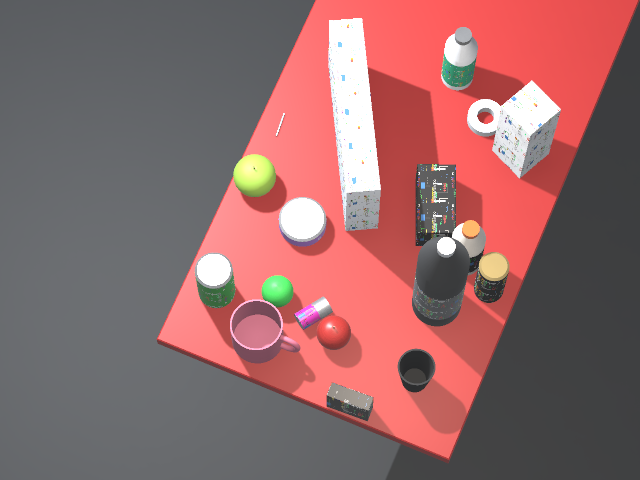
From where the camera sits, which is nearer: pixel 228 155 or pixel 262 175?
pixel 262 175

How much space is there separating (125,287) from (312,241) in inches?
39.91

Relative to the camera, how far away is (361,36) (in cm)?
370.9

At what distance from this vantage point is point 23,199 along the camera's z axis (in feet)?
15.615

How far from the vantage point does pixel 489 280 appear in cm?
363.6

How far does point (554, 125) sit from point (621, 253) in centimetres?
106.6

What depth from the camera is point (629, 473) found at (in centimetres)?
455.4

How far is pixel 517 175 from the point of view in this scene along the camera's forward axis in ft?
12.573

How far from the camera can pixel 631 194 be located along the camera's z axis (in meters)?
4.763

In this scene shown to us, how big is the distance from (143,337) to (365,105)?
1180mm

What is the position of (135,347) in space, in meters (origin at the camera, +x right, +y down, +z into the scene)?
(-0.405, 0.236, 4.646)

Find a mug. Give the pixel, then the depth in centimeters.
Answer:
(259, 332), 373.6 centimeters

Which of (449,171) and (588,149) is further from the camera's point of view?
(588,149)

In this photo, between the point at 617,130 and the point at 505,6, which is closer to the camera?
the point at 505,6

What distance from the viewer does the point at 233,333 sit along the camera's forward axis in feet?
12.228

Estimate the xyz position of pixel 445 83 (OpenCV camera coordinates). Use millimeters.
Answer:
(231, -288, 3888)

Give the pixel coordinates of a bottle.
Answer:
(440, 280)

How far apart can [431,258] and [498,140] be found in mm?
380

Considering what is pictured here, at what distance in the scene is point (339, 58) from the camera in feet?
12.124
